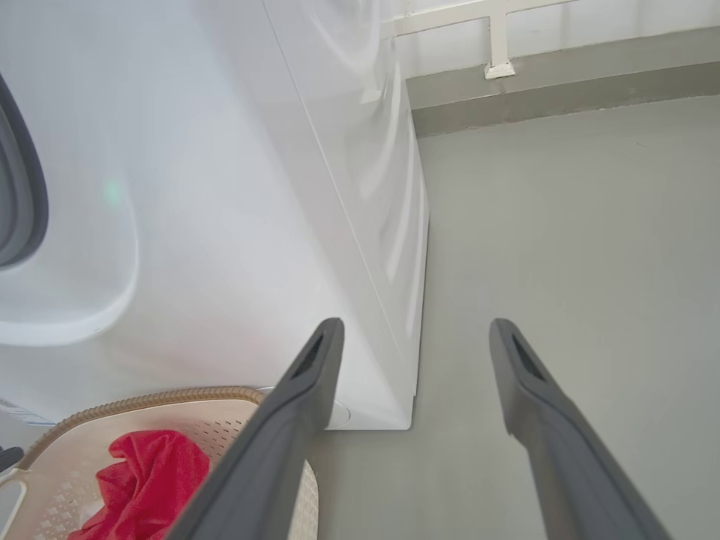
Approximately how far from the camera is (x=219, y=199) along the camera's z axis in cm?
21.5

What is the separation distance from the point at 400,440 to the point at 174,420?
0.250 meters

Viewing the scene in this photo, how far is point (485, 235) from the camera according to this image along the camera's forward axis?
645 millimetres

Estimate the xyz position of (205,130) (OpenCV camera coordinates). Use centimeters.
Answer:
(-7.2, -6.5, 18.7)

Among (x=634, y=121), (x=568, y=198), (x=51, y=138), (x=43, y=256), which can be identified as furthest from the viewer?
(x=634, y=121)

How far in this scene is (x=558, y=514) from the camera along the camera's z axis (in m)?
0.058

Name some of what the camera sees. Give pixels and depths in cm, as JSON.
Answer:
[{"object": "washing machine", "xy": [225, 188], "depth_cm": 20.9}]

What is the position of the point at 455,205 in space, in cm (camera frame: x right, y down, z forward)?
(19.2, -13.1, 74.0)

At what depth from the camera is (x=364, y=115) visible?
338 mm

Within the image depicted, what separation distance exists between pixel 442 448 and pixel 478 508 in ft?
0.238

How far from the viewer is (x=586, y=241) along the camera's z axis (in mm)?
565

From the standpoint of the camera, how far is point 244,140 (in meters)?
0.187

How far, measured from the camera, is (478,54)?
1.035 m

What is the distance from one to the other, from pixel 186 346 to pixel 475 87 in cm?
94.9

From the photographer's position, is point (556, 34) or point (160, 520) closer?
point (160, 520)

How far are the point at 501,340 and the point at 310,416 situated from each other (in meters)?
0.053

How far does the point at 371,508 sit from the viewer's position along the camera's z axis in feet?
1.246

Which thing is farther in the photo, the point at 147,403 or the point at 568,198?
the point at 568,198
